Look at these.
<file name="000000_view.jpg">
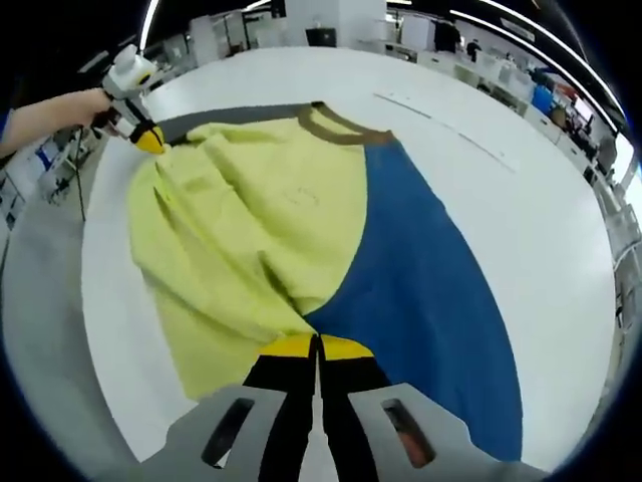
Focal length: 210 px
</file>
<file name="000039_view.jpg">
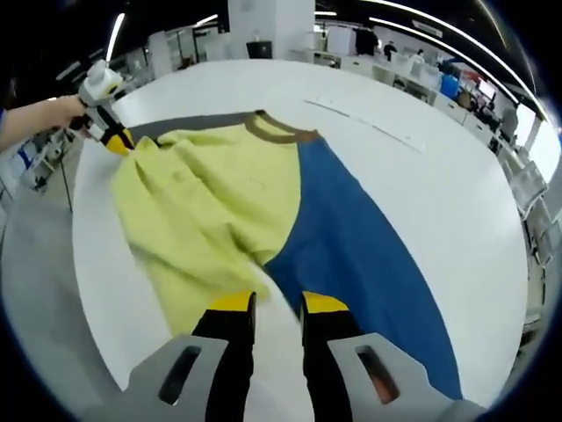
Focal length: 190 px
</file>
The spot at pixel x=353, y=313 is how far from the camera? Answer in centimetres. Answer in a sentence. The spot at pixel x=353, y=313 sits about 12.6 centimeters away.
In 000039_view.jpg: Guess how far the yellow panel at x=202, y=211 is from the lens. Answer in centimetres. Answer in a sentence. The depth is 17.0 centimeters.
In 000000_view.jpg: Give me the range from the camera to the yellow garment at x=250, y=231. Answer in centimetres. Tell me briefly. About 15.5 centimeters.
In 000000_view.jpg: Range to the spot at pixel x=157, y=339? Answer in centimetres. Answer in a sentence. The depth is 11.6 centimeters.
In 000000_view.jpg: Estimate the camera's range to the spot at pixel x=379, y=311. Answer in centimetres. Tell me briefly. About 12.2 centimeters from the camera.
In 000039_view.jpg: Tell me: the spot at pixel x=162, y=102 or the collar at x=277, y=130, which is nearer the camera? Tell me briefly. Looks like the collar at x=277, y=130.
